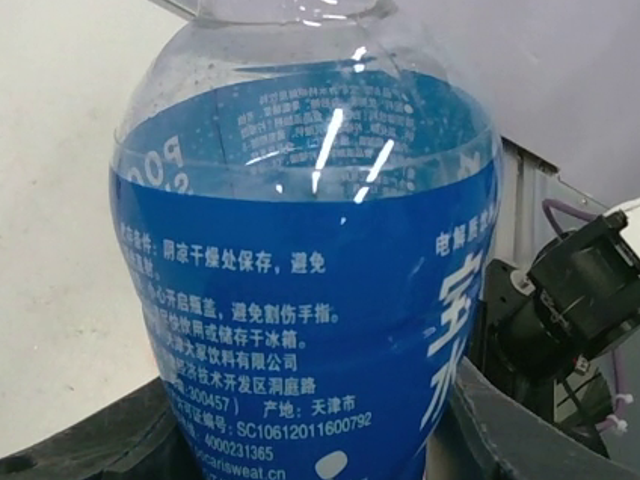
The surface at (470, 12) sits 666mm from the camera.
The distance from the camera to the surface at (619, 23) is 636mm.
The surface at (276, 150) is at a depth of 73mm.
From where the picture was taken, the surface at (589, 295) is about 432mm away.
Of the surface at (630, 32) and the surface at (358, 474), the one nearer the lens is the surface at (358, 474).
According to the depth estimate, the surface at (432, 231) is 76mm from the camera.
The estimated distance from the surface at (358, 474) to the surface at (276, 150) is 48mm.
